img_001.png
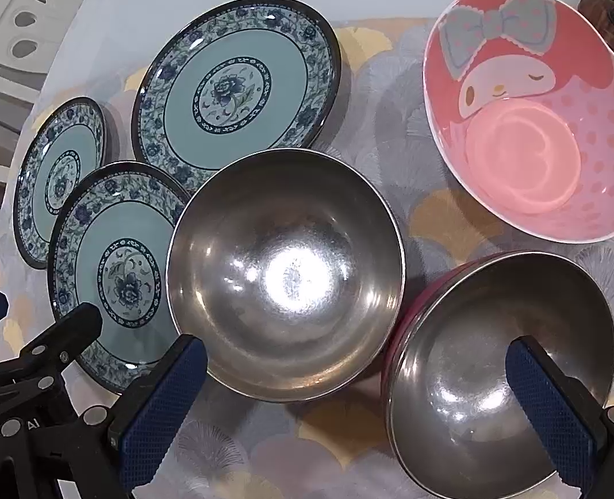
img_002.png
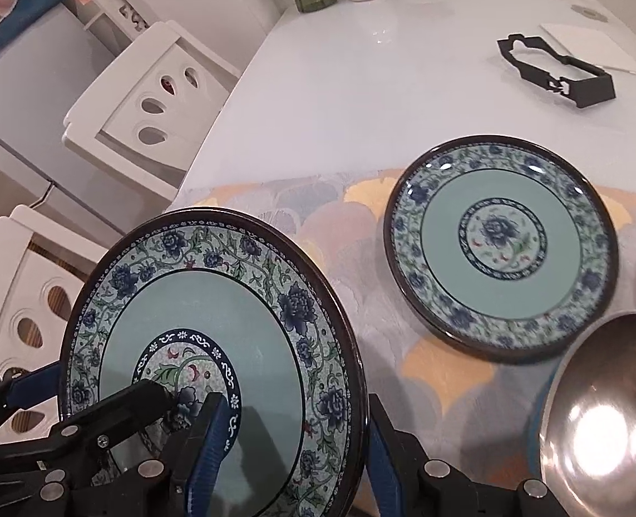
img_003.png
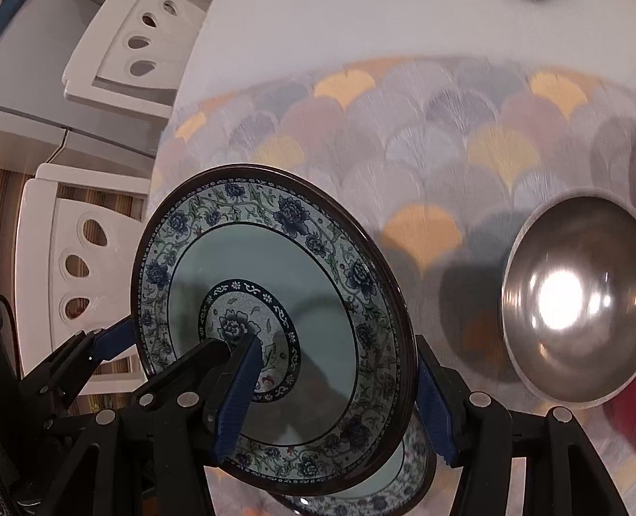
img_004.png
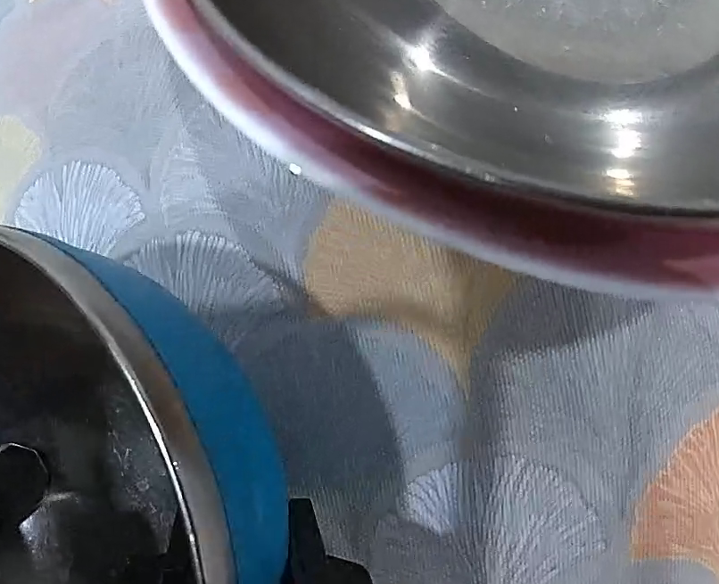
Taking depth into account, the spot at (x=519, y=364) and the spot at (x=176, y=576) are 8 centimeters apart.
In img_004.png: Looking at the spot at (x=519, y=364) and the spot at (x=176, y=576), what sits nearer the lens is the spot at (x=176, y=576).
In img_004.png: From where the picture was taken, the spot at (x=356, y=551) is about 12 centimeters away.
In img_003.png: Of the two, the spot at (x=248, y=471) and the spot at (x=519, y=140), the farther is the spot at (x=519, y=140).
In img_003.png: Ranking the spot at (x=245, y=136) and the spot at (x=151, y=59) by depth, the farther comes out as the spot at (x=151, y=59).
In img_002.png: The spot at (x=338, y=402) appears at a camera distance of 11 centimeters.
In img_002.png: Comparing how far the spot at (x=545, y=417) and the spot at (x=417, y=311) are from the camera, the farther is the spot at (x=417, y=311).
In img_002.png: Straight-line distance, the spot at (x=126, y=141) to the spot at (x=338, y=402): 49 centimeters.
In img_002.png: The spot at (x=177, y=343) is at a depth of 14 centimeters.
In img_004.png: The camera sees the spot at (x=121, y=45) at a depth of 15 centimeters.
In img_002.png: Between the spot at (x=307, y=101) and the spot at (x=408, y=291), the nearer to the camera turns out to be the spot at (x=408, y=291).
